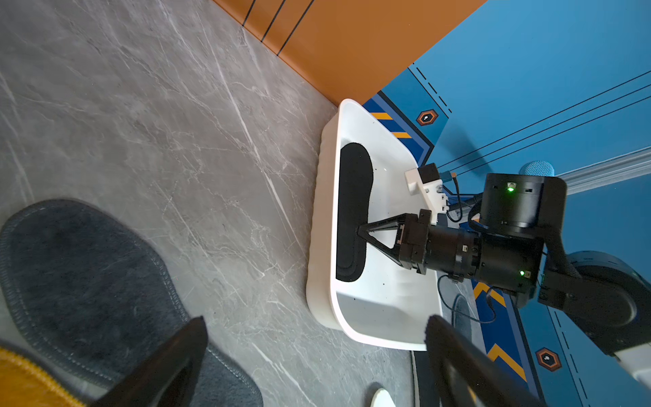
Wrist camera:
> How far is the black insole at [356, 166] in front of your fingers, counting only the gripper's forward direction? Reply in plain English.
The black insole at [356, 166]: 36.0 cm.
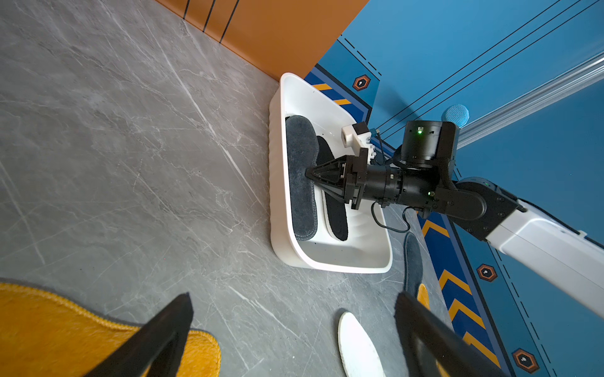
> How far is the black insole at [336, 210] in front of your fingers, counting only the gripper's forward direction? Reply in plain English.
The black insole at [336, 210]: 30.0 cm.
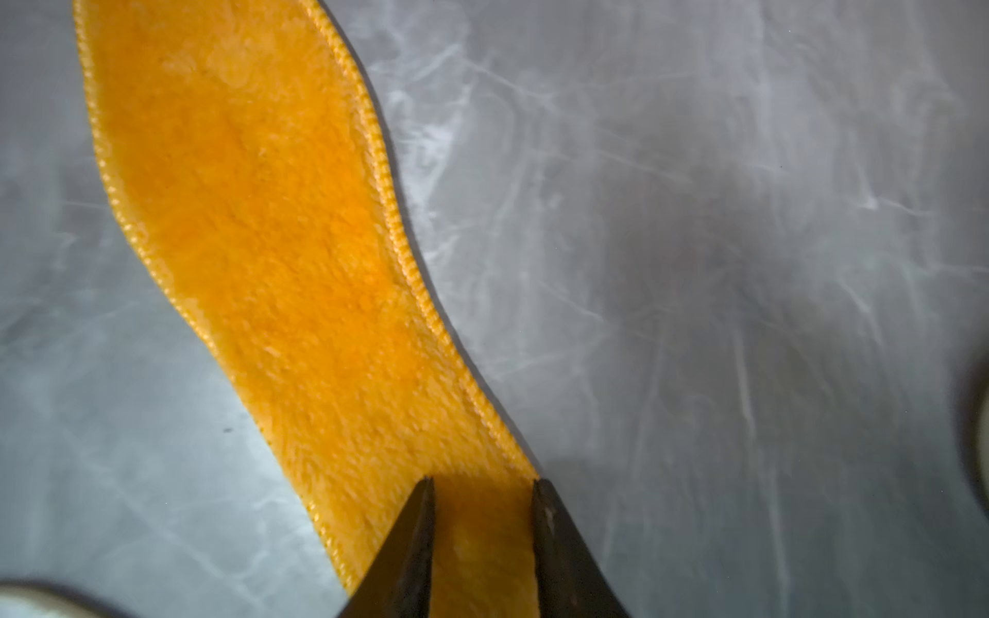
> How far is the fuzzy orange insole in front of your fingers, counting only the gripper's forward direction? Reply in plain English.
The fuzzy orange insole: 4.8 cm.
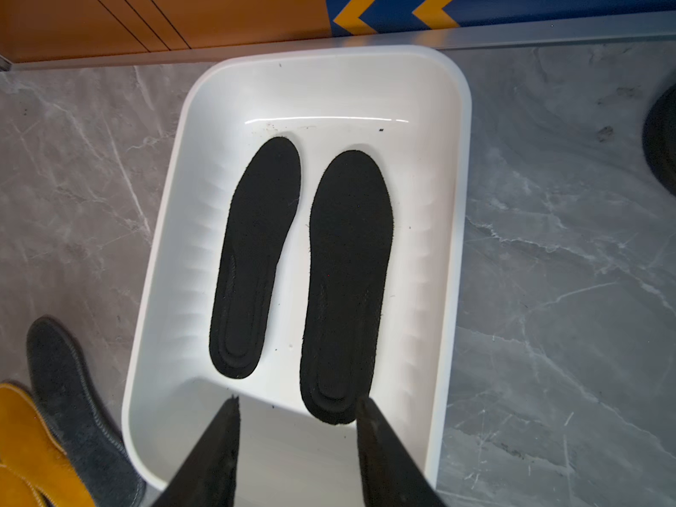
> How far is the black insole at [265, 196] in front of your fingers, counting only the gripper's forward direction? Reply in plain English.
The black insole at [265, 196]: 23.7 cm.
